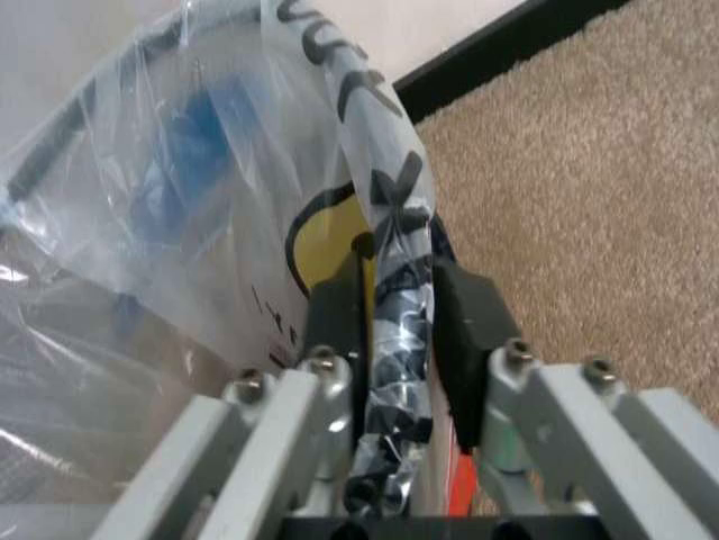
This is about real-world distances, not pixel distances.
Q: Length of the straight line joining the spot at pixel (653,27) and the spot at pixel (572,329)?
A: Around 0.232m.
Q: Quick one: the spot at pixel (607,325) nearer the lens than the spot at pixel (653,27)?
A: yes
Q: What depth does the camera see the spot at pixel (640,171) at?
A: Maybe 0.312m.
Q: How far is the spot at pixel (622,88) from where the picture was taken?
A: That's 0.338m.
